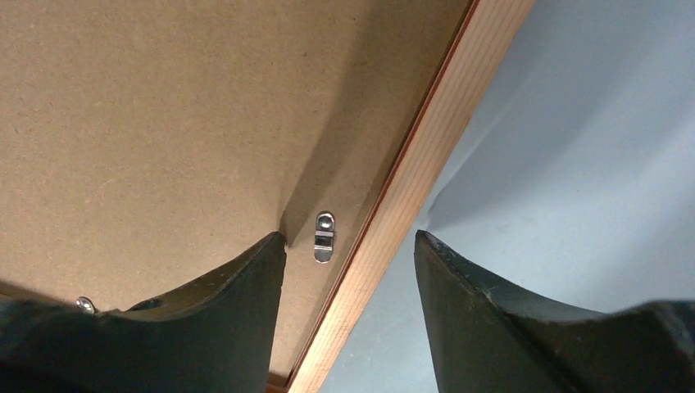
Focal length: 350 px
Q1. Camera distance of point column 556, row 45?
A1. 119 millimetres

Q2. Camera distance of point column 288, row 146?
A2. 134 millimetres

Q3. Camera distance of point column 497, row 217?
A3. 149 millimetres

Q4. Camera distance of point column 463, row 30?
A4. 109 millimetres

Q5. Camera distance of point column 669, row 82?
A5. 121 millimetres

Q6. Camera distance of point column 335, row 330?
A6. 163 millimetres

